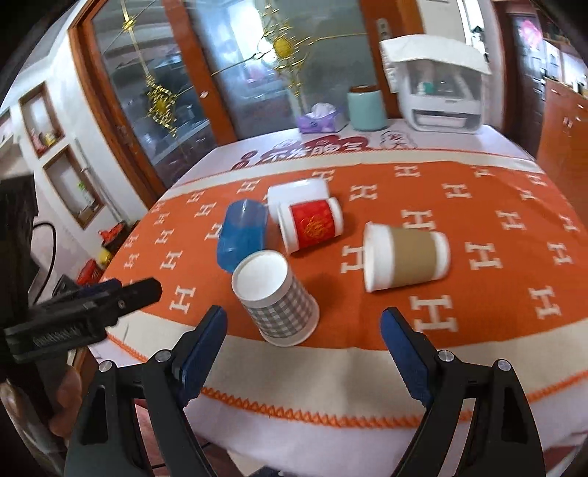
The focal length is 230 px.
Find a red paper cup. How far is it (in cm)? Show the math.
Pixel: (307, 224)
Edge pixels: (281, 230), (342, 214)
Size in the image = √((342 − 281)² + (230 − 214)²) = 63 px
True size ≈ 8.2 cm
Depth = focal length × true size ÷ size in the image = 230 × 8.2 ÷ 63 = 29.9 cm
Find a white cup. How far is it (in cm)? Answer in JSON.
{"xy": [399, 257], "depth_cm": 20.5}
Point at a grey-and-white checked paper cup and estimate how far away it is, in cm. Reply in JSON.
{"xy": [284, 312], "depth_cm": 19.7}
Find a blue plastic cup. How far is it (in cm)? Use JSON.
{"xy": [241, 237], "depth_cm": 29.6}
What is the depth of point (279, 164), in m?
0.549
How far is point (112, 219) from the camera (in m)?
1.237
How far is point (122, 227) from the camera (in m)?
1.144
